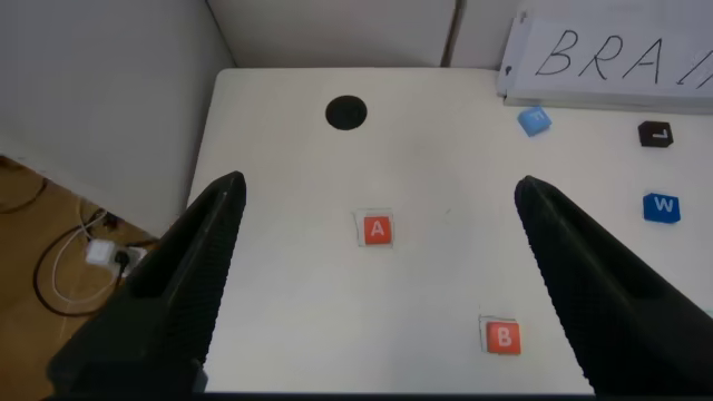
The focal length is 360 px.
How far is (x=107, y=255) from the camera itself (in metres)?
1.045

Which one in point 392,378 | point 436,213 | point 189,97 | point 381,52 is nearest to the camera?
point 392,378

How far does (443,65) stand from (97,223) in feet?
4.192

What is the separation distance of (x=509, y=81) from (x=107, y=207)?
501 millimetres

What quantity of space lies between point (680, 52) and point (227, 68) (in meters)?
0.623

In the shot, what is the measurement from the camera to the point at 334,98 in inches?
20.24

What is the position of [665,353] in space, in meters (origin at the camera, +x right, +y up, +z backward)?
(0.058, -0.028, -0.065)

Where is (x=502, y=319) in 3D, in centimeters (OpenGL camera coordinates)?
(16.7, -13.1, -39.1)

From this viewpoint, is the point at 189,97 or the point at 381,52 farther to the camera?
the point at 381,52

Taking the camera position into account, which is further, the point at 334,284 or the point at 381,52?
the point at 381,52

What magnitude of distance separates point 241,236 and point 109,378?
0.392 metres

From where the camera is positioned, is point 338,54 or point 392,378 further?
point 338,54

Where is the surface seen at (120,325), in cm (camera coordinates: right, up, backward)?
(-4.5, -2.5, -7.0)

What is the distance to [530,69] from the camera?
468 mm

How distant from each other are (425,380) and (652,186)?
36.7cm

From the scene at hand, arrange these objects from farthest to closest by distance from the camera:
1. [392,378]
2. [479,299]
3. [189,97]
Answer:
[189,97]
[479,299]
[392,378]

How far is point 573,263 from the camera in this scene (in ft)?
0.303

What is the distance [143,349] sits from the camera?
0.066 m

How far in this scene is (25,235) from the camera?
4.171 feet

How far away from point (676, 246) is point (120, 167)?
615 millimetres

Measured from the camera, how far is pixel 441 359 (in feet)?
1.245

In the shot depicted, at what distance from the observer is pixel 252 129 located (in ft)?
1.652

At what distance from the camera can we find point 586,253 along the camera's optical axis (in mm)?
88
